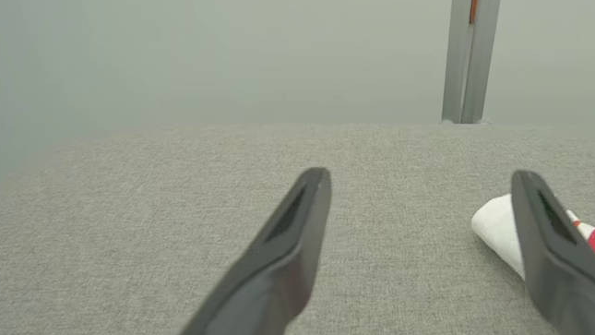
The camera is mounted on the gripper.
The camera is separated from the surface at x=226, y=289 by 7.8 cm.
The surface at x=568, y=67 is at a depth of 69.5 cm.
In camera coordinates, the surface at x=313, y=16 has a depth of 71.2 cm.
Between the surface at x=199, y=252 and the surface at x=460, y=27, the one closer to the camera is the surface at x=199, y=252.
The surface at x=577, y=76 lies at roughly 70.0 cm from the camera.
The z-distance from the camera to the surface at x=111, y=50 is 78.1 cm.
